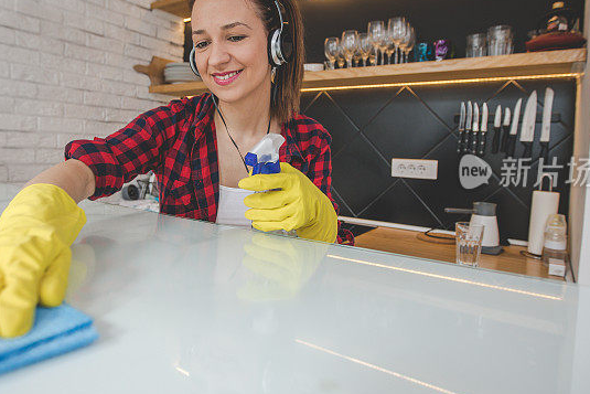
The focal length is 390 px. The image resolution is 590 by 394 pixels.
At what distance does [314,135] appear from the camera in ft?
4.51

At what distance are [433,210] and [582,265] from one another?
2.69ft

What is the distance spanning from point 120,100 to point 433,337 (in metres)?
2.52

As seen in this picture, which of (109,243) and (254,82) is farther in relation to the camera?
(254,82)

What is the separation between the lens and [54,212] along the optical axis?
514 millimetres

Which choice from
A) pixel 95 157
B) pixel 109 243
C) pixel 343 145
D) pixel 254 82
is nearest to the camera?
pixel 109 243

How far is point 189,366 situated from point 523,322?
0.90ft

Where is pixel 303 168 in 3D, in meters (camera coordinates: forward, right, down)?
(1.34, 0.03, -0.10)

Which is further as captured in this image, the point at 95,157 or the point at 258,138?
the point at 258,138

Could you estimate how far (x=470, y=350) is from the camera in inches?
11.8

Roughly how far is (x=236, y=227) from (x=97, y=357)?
42cm

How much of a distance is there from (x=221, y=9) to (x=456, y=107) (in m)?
1.26

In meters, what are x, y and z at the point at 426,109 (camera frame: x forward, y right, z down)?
(1.96, 0.64, -0.44)

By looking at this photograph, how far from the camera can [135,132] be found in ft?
3.56

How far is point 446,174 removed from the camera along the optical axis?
194 centimetres

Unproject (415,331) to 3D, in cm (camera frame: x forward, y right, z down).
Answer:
(32, 9, 10)

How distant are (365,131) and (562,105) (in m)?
0.85

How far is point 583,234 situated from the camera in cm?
118

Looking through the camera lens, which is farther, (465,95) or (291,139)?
(465,95)

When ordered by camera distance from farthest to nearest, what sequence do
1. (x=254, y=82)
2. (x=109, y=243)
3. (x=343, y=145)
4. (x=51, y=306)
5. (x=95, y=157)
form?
(x=343, y=145) > (x=254, y=82) > (x=95, y=157) > (x=109, y=243) > (x=51, y=306)

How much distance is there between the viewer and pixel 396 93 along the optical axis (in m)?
2.03

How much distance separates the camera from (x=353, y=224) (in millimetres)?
2156

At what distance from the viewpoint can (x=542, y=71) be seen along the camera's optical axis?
1.61 meters
